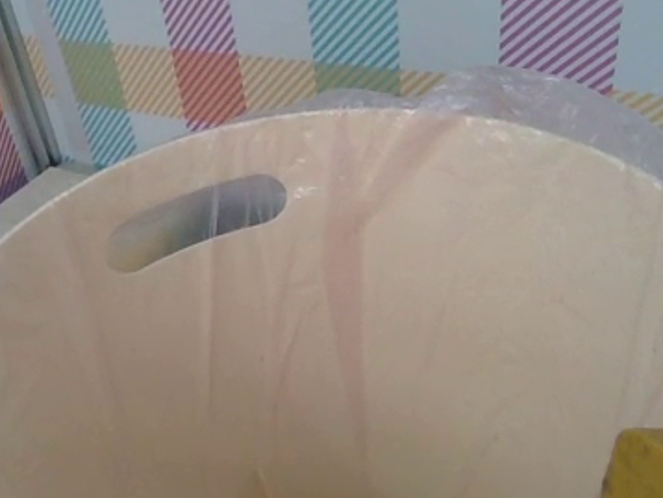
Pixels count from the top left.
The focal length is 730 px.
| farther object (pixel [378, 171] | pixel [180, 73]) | pixel [180, 73] |
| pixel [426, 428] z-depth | 0.42 metres |
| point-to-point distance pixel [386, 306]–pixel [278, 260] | 0.06 metres |
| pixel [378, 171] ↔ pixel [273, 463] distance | 0.20 metres |
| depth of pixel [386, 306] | 0.38 metres |
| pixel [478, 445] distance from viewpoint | 0.40 metres |
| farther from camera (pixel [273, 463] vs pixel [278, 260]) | pixel [273, 463] |
